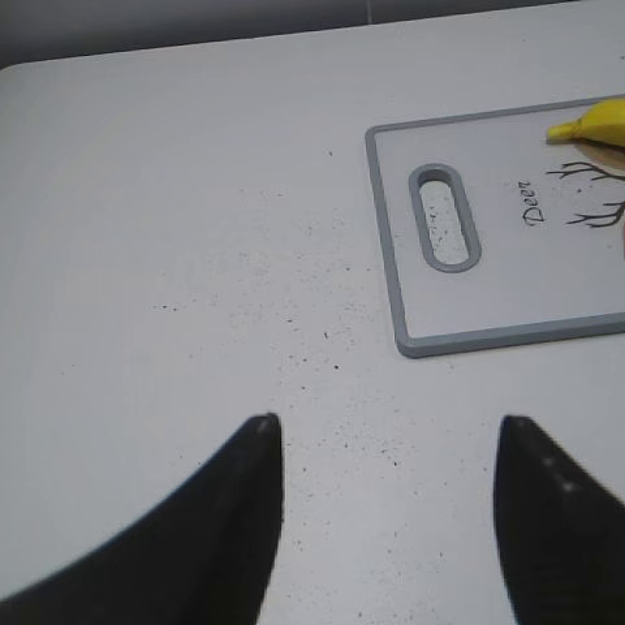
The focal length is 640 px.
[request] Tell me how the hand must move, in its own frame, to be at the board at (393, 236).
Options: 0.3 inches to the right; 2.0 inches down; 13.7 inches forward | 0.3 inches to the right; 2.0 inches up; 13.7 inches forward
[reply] 0.3 inches to the right; 2.0 inches down; 13.7 inches forward
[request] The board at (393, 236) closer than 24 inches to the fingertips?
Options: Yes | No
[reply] Yes
